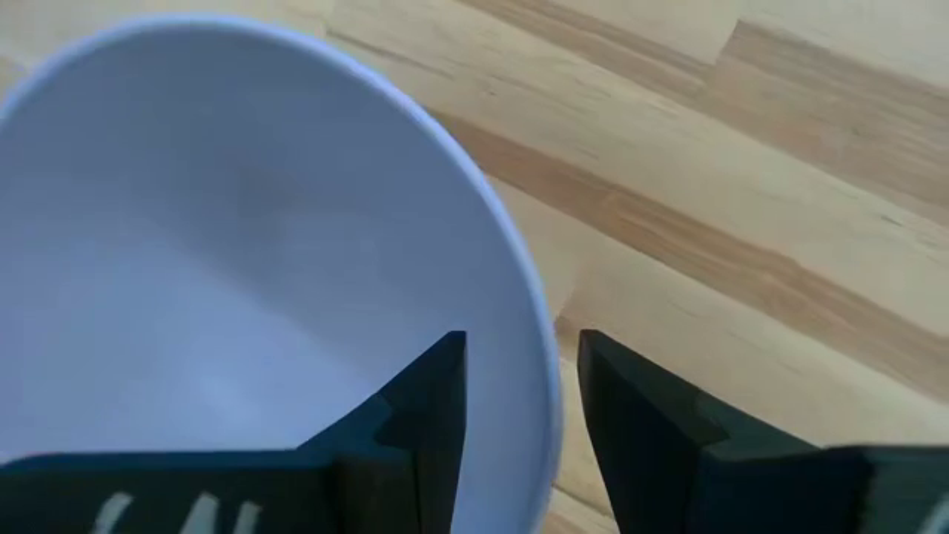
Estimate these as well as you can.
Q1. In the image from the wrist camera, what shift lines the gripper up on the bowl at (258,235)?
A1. Roughly 8.0 centimeters to the left and 1.3 centimeters up.

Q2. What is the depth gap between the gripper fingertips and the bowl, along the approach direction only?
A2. Looks like 4.6 centimeters.

